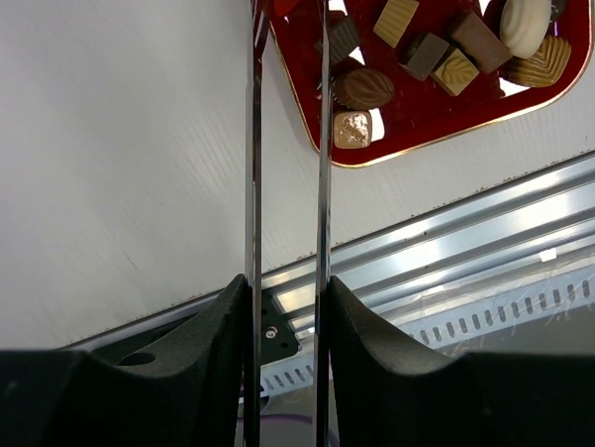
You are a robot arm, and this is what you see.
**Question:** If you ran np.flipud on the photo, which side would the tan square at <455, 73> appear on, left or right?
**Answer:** Right

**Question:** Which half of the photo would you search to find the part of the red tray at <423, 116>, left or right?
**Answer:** Right

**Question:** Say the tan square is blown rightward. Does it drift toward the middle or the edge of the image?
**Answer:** The edge

